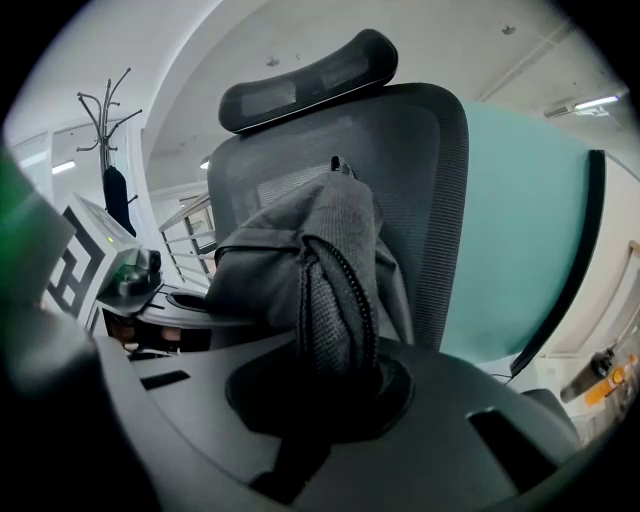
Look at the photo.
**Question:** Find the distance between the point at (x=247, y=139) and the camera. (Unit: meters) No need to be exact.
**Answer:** 0.26m

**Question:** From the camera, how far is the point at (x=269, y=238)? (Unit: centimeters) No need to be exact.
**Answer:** 14cm

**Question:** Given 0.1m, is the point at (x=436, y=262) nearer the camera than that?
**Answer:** no

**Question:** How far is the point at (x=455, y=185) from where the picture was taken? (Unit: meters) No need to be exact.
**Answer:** 0.15m

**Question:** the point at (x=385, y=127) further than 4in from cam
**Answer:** yes

